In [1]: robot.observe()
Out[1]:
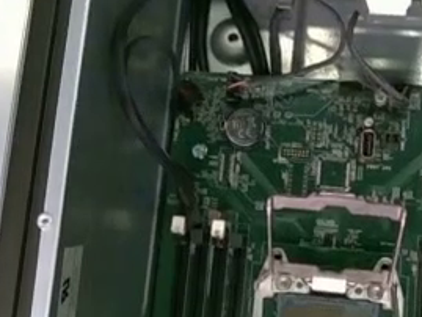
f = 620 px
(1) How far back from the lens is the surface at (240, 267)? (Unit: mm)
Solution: approx. 323 mm
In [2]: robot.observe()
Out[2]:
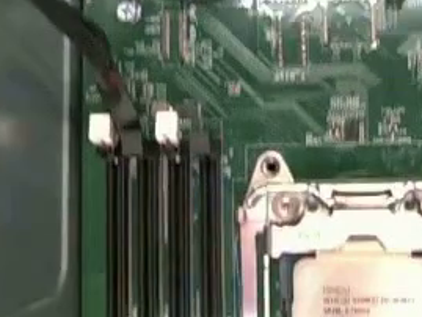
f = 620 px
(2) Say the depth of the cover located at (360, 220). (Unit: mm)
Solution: approx. 187 mm
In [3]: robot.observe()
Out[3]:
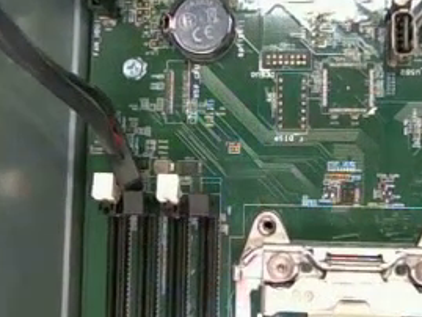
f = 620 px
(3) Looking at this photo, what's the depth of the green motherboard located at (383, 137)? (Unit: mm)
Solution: approx. 199 mm
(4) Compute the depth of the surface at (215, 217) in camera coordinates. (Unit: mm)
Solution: approx. 203 mm
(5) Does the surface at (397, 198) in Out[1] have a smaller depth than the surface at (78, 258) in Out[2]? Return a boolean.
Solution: false
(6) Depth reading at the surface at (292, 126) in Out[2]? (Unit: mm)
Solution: approx. 195 mm
